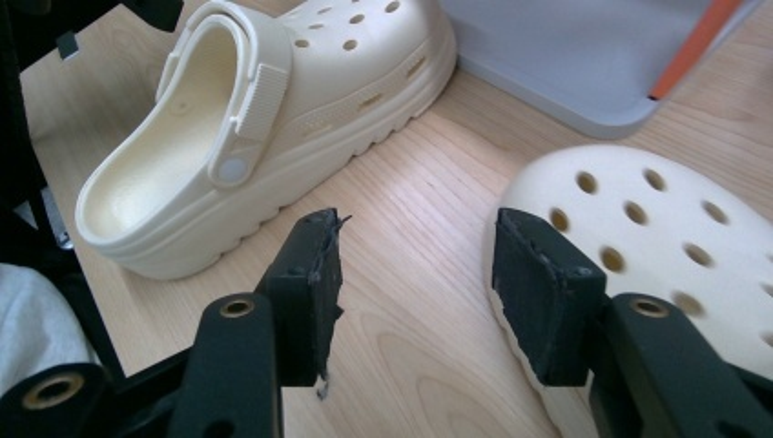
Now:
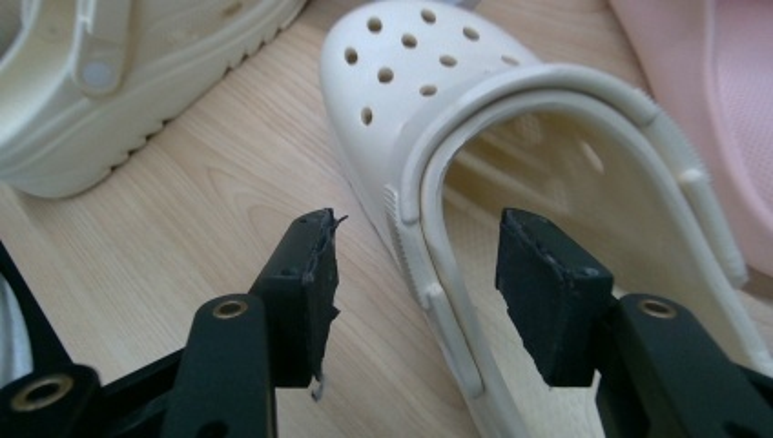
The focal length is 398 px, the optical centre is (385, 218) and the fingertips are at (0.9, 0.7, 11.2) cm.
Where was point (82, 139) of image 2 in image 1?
[202, 229]
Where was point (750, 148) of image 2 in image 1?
out of view
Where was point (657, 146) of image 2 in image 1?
out of view
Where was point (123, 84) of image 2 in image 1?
[252, 176]
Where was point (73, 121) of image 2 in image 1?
[199, 212]
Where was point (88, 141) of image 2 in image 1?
[207, 230]
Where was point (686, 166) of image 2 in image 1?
out of view
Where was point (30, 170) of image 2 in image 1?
[149, 257]
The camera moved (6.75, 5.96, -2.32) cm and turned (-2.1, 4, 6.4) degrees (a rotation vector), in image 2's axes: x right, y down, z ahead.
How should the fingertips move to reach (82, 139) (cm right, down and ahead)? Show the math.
Same point in image 1: (202, 229)
Lens distortion: small
Corrected for the turn = (202, 229) rotated by (2.1, -4, -6.4) degrees = (169, 237)
Parallax in y = 237 - 139 = 98 px
Pixels from centre = 237 - 218 = 19 px
Depth = (focal length * move down - pixels from centre * move ahead) / parallax = (398 * 5.96 - 19 * (-2.32)) / 98 = (2372.08 - (-44.08)) / 98 = 2416.16 / 98 = 24.7 cm
Right of the camera ~ -19.0 cm
Down from the camera ~ -4.9 cm
From the fingertips = (right, down, depth) - fingertips = (-19.0, -4.9, 24.7) - (0.9, 0.7, 11.2) = (-19.9, -5.6, 13.5) cm
Between the fingers? no
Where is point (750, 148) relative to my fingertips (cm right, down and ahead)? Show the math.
Same point in image 1: out of view, so can't triangulate
Estimated depth ~ 15.8 cm
Right of the camera = (x - centre x) * depth / focal length = (750 - 385) * 15.8 / 398 = 14.5 cm
Down from the camera = (y - centre y) * depth / focal length = (148 - 218) * 15.8 / 398 = -2.8 cm
From the fingertips = (right, down, depth) - fingertips = (14.5, -2.8, 15.8) - (0.9, 0.7, 11.2) = (13.6, -3.5, 4.6) cm
Between the fingers? no
